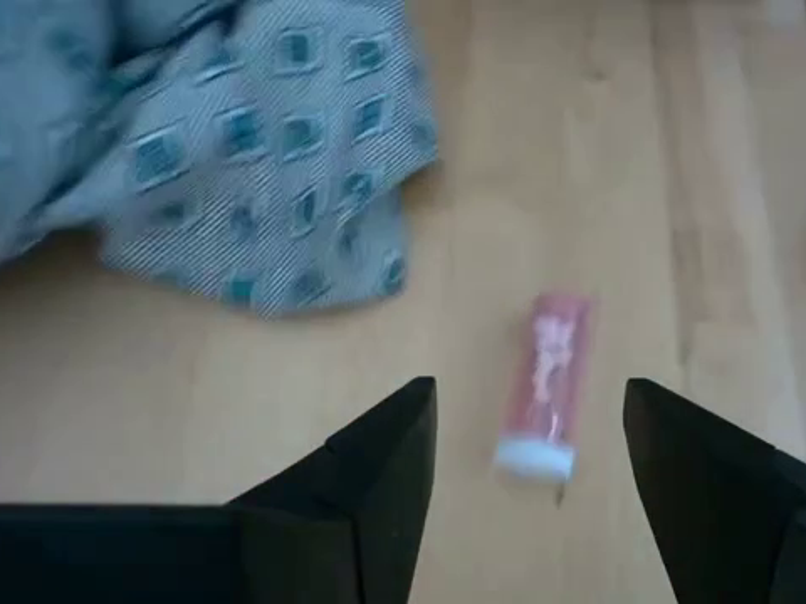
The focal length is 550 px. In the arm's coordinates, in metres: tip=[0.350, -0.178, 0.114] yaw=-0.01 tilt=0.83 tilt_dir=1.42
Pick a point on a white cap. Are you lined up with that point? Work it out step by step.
White cap: pixel (534, 457)
Where the gripper would land if it went straight down: (463, 484)
Offset right in the picture ≈ 0.020 m
Offset up in the picture ≈ 0.005 m
Picture right, in the arm's axes = (cos(yaw), sin(yaw)) = (cos(-0.01), sin(-0.01)) = (1.000, -0.010)
Picture up, in the arm's axes = (-sin(yaw), cos(yaw)) = (0.010, 1.000)
Move = offset right × picture right + offset up × picture up = 0.020 × (1.000, -0.010) + 0.005 × (0.010, 1.000) = (0.020, 0.005) m
Goal = tip + move = (0.350, -0.178) + (0.020, 0.005) = (0.370, -0.173) m
Length of the move = √(0.020² + 0.005²) = 0.021 m
Lined up (within 0.02 m)? 0.021 ≥ 0.02, so no
